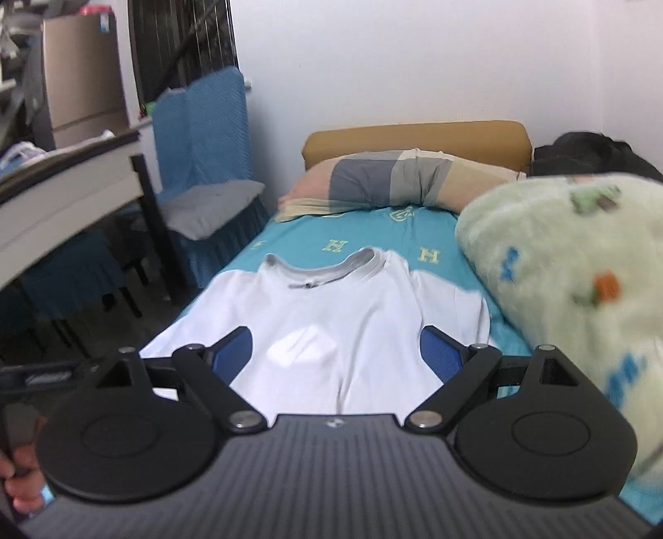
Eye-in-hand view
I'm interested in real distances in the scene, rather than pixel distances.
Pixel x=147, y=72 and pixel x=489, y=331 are 2136 millimeters apart.
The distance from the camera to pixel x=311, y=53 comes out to 1047 millimeters.
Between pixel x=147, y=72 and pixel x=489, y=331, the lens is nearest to pixel x=489, y=331.
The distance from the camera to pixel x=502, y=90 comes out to 891 millimeters.
